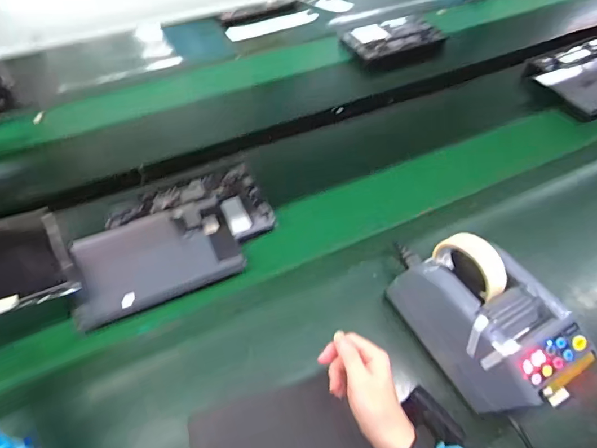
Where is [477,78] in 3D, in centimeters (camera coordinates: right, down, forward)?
(46.4, -37.8, 101.1)

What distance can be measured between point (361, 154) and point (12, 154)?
797 millimetres

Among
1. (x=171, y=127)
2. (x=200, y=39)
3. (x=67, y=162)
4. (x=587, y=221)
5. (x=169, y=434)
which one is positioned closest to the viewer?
(x=169, y=434)

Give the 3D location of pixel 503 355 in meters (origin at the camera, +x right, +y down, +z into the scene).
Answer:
(0.216, 0.138, 0.411)

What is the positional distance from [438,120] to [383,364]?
2.952 feet

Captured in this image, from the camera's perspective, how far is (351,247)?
2.250 feet

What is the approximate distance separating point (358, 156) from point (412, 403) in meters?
0.64

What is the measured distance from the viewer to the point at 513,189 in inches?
31.20

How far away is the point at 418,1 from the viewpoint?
1.27m

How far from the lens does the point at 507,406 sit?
0.44 m

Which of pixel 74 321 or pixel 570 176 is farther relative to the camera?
pixel 570 176

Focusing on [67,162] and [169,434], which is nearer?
[169,434]

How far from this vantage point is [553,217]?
2.867ft

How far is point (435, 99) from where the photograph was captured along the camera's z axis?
1112mm

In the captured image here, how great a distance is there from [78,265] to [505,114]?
3.350 ft

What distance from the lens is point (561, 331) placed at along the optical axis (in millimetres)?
427

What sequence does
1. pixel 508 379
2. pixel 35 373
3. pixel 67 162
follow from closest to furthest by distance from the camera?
pixel 508 379, pixel 35 373, pixel 67 162

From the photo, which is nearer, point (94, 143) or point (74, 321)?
point (74, 321)

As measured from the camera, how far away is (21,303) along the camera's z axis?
47.2cm

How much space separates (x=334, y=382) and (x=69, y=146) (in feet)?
2.76

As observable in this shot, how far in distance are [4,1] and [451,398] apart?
59.9cm

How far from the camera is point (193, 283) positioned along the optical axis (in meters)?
0.63

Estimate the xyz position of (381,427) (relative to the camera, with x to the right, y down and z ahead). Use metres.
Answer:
(0.086, 0.212, 0.406)
